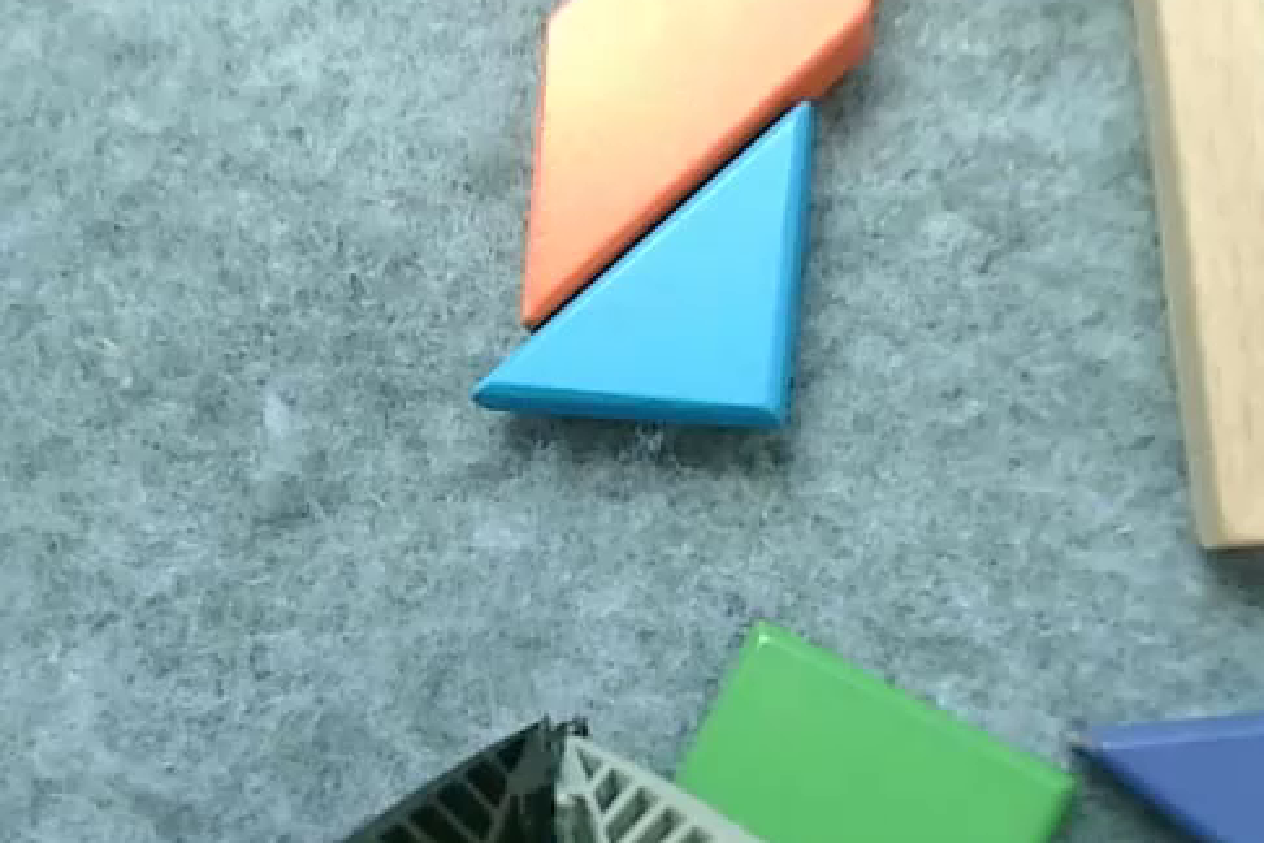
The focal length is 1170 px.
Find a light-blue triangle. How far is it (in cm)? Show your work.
Pixel: (682, 331)
Edges: (636, 244), (784, 415)
Span in the image = √((784 - 636)² + (415 - 244)²) = 226 px
Actual span ≈ 2.5 cm
Distance from the camera = focal length · actual span / span in the image = 1170 · 2.5 / 226 = 12.9 cm
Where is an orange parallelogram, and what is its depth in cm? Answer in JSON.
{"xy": [677, 58], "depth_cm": 12.6}
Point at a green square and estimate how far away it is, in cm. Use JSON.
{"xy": [924, 820], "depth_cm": 11.8}
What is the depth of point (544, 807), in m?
0.119
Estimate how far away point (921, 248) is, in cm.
12.9
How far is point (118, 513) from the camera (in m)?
0.144
